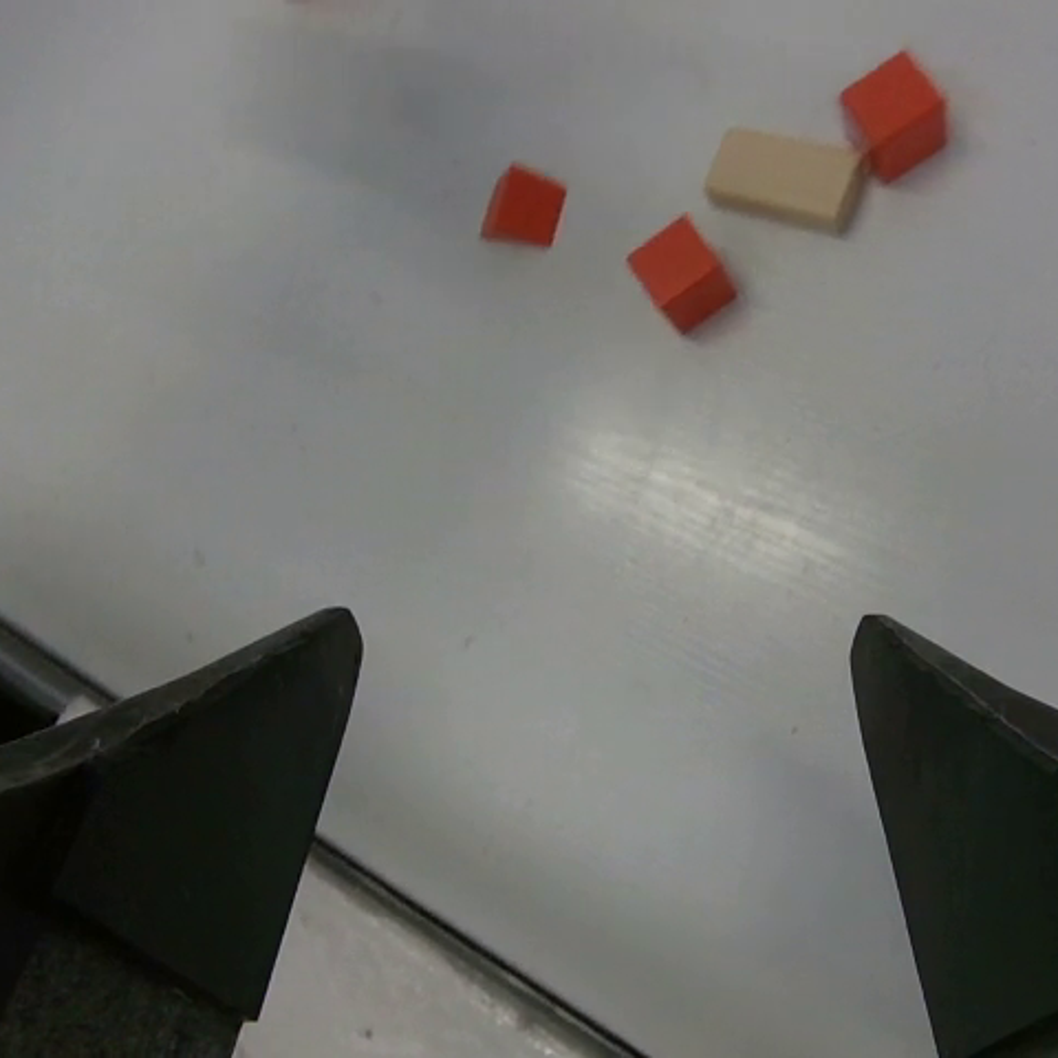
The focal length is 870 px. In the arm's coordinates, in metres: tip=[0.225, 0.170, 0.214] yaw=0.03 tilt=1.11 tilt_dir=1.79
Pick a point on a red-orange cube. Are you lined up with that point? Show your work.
Red-orange cube: at (895, 109)
Where the gripper would land, going straight down: (807, 670)
Error right in the picture ≈ 0.048 m
Error up in the picture ≈ 0.201 m
Picture right, in the arm's axes = (cos(yaw), sin(yaw)) = (cos(0.03), sin(0.03)) = (1.000, 0.030)
Picture up, in the arm's axes = (-sin(yaw), cos(yaw)) = (-0.030, 1.000)
Move = error right * picture right + error up * picture up = 0.048 * (1.000, 0.030) + 0.201 * (-0.030, 1.000) = (0.042, 0.202) m
Target = tip + move = (0.225, 0.170) + (0.042, 0.202) = (0.267, 0.372) m
Length of the move = sqrt(0.042^2 + 0.202^2) = 0.206 m
Lined up (within 0.02 m)? 0.206 >= 0.02, so no
